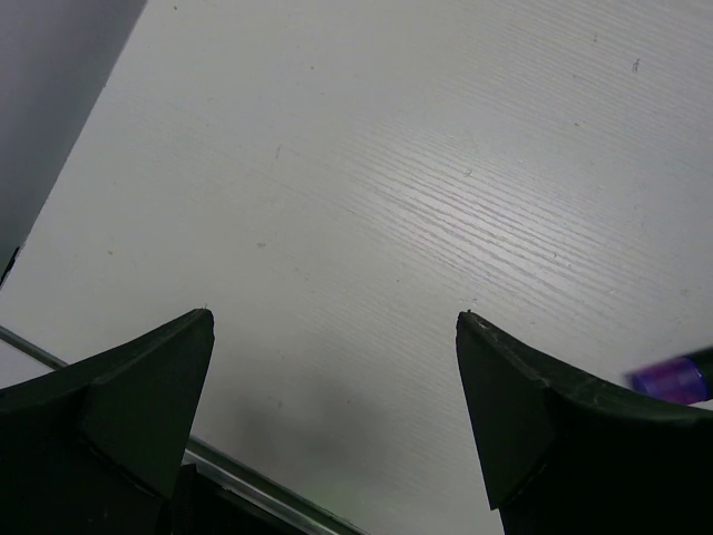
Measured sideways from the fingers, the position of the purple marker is 19.8 cm right.
